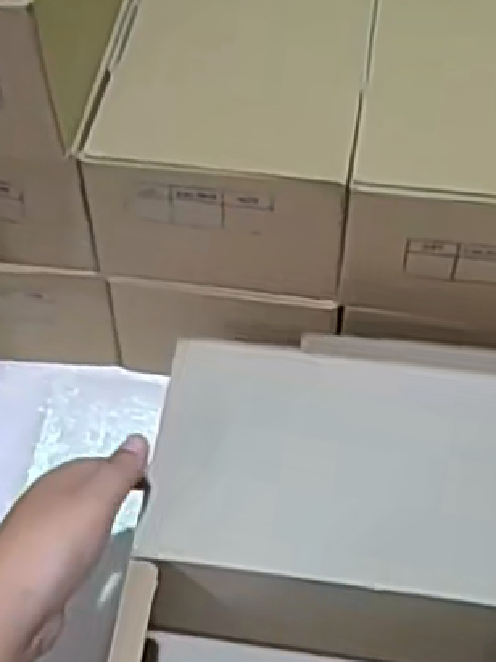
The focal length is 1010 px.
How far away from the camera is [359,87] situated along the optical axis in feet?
1.827

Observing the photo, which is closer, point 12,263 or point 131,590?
point 131,590

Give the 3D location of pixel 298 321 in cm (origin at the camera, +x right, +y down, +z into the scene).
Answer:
(3.0, -0.6, 61.4)

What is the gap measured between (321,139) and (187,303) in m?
0.144

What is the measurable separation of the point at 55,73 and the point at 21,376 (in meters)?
0.259

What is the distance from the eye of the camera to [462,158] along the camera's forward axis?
0.528 meters

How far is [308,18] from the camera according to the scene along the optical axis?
0.587 metres

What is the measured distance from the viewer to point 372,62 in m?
0.566

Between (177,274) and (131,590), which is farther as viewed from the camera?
(177,274)

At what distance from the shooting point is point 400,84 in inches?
21.95

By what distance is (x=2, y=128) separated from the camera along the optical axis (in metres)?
0.510

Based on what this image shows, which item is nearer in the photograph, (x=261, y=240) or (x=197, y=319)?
(x=261, y=240)

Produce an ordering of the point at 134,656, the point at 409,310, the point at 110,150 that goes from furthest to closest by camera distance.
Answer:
the point at 409,310 → the point at 110,150 → the point at 134,656

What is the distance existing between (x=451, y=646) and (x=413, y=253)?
0.210 metres

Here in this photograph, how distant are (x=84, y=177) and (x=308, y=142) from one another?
121mm

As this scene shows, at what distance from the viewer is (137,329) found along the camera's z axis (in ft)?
2.134

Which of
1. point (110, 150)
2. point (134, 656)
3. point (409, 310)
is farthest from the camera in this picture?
point (409, 310)

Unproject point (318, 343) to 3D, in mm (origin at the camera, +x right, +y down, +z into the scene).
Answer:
(38, 7, 566)

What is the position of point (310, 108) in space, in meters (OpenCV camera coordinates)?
(0.033, -0.120, 0.549)

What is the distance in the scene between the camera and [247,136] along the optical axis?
1.770ft

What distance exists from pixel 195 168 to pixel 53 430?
0.715ft

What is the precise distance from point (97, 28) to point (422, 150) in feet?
0.631

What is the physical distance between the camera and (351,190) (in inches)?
20.34
